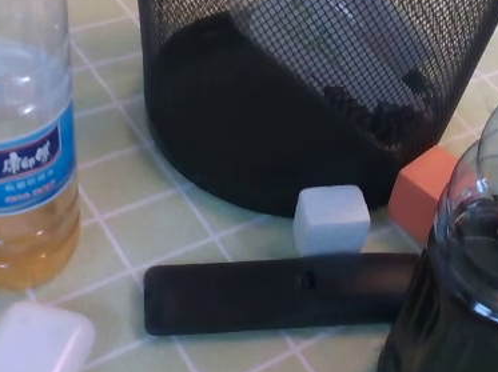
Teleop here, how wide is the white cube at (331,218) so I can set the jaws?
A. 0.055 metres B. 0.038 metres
B.
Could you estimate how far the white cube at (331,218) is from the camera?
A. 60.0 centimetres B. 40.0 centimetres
B.
